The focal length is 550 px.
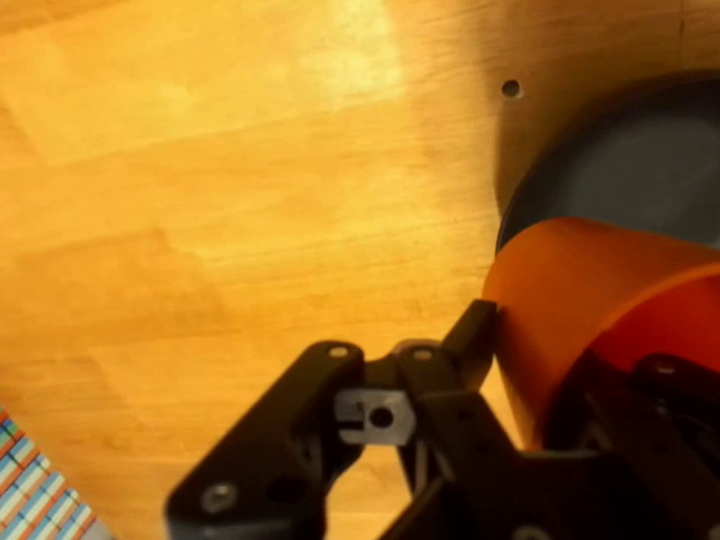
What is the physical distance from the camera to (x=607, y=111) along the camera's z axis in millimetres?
227

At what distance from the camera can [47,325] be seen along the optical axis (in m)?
0.480

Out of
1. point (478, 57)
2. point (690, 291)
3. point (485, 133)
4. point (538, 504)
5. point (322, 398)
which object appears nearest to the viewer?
point (538, 504)

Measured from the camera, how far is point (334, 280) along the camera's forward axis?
38.1cm

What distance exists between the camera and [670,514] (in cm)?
7.1

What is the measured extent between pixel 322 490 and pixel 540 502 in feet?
0.112

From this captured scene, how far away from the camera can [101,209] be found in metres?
0.394

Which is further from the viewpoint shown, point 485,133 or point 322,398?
point 485,133

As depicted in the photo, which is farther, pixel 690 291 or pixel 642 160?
pixel 642 160

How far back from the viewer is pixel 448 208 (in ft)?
1.081

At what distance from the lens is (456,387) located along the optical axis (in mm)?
112

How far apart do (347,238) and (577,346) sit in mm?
253

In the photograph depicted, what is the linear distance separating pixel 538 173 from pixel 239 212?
0.201 metres

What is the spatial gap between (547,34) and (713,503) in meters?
0.246

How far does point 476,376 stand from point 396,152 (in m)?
0.220

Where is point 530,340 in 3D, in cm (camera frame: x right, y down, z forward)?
(4.3, 1.8, 13.6)

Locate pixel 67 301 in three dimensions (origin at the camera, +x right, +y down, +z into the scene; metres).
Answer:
(-0.234, 0.026, 0.458)

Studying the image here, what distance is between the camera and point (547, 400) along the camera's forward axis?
0.117m

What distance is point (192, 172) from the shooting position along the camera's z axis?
359 mm

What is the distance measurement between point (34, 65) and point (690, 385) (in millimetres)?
379

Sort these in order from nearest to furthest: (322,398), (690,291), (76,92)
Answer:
(322,398), (690,291), (76,92)

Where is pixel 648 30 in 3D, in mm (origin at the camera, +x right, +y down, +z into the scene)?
(136, -113, 252)

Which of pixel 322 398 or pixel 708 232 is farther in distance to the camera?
pixel 708 232
